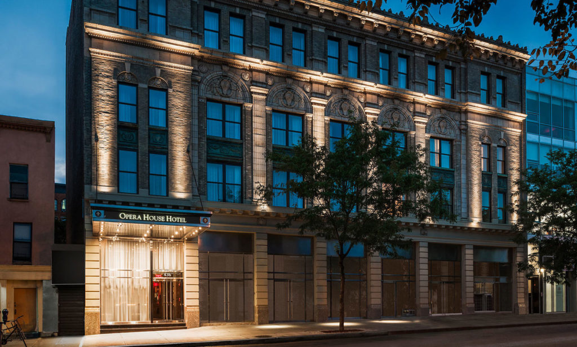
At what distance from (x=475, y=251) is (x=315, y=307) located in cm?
1340

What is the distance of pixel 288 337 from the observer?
2391 cm

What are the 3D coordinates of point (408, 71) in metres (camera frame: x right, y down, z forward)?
(7.66, -6.53, 37.53)

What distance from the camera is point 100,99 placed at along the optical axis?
1077 inches

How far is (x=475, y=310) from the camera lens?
38.8 metres

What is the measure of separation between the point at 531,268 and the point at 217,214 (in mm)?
19857

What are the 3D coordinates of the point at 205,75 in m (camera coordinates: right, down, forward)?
(-4.30, -5.04, 30.31)

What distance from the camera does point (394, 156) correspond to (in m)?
26.8

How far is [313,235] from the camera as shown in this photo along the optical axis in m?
32.6

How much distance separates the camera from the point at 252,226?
3070 centimetres

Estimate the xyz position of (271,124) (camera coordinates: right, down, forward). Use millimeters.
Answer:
(-909, -2649, 32062)

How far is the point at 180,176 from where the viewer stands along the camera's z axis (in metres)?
29.0

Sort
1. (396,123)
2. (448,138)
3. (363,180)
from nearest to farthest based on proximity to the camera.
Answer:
(363,180), (396,123), (448,138)

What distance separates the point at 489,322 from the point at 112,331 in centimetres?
1960

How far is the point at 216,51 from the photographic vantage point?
30.2 m

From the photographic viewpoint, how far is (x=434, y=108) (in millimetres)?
38188

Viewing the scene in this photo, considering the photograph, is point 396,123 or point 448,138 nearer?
point 396,123

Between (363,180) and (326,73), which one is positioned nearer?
(363,180)

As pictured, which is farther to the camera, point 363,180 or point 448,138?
point 448,138

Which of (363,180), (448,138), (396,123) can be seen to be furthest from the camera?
(448,138)

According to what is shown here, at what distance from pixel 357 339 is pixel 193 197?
1076 cm

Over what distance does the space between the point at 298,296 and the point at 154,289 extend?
8.21 meters

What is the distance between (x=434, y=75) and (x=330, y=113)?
9.27 meters
